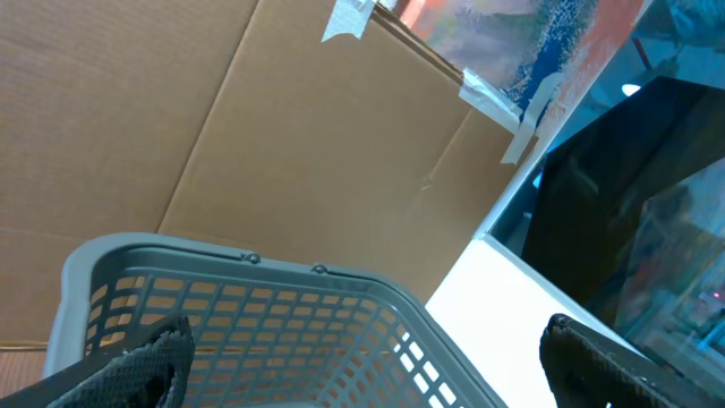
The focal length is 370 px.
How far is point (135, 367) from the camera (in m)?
0.076
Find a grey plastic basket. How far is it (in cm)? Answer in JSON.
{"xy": [315, 338], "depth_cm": 53.8}
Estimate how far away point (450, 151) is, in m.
0.639
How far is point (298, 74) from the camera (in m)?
0.447
